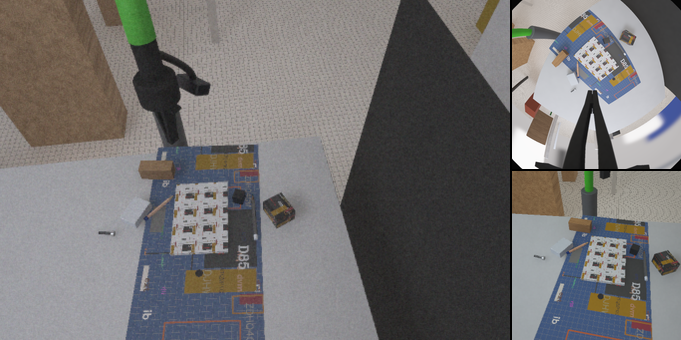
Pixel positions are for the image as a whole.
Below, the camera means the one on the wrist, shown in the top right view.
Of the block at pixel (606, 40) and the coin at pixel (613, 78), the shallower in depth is the block.
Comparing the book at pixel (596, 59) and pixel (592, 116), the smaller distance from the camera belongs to the book at pixel (596, 59).
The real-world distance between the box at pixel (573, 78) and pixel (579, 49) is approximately 16 cm.
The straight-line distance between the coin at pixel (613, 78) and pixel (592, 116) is 42 cm.
